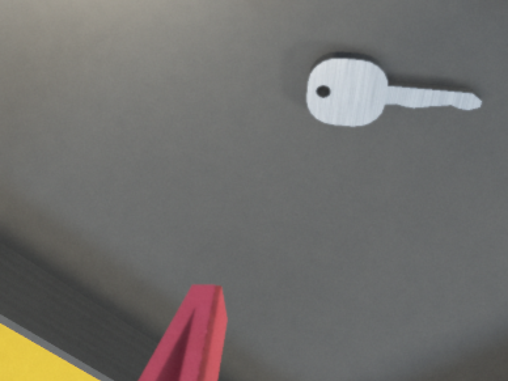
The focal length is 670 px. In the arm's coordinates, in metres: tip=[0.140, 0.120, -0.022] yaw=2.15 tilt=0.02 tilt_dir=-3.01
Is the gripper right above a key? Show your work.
Key: at (371, 90)
Going straight down, the gripper lands at: (402, 100)
Error right in the image ≈ -0.010 m
Error up in the image ≈ 0.005 m
Image right, in the arm's axes = (cos(yaw), sin(yaw)) = (cos(2.15), sin(2.15)) = (-0.547, 0.837)
Image up, in the arm's axes = (-sin(yaw), cos(yaw)) = (-0.837, -0.547)
Move = error right · image right + error up · image up = -0.010 · (-0.547, 0.837) + 0.005 · (-0.837, -0.547) = (0.001, -0.011) m
Goal = tip + move = (0.140, 0.120) + (0.001, -0.011) = (0.141, 0.109) m
Length of the move = √(0.001² + (-0.011)²) = 0.011 m
Lined up (within 0.02 m)? 0.011 < 0.02, so yes
